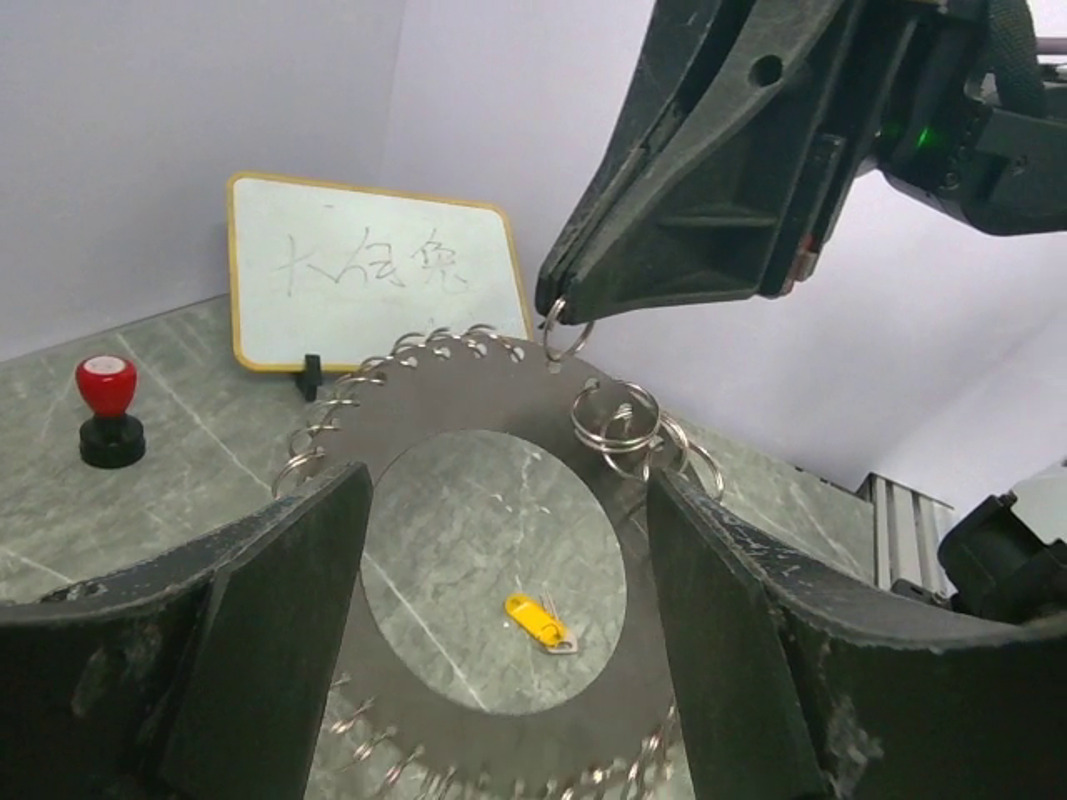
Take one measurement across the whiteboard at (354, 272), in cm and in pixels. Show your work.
Real span ~ 29.7 cm
Endpoints: (230, 272), (517, 272)
Span in the image = 517 - 230 = 287 px
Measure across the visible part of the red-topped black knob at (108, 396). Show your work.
Real span ~ 8.1 cm
Endpoints: (106, 355), (114, 468)
Span in the image = sqrt((114 - 106)**2 + (468 - 355)**2) = 113 px
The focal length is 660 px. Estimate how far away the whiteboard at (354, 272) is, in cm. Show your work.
Distance = focal length * real span / span in the image = 660 * 29.7 / 287 = 68.3 cm
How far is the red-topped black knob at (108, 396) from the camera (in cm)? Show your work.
Distance = focal length * real span / span in the image = 660 * 8.1 / 113 = 47.3 cm
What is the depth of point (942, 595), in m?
0.570
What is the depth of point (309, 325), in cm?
60.3
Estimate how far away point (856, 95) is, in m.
0.190
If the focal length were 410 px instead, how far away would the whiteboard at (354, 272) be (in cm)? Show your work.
Distance = focal length * real span / span in the image = 410 * 29.7 / 287 = 42.4 cm
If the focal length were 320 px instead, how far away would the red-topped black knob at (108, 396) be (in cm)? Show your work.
Distance = focal length * real span / span in the image = 320 * 8.1 / 113 = 22.9 cm
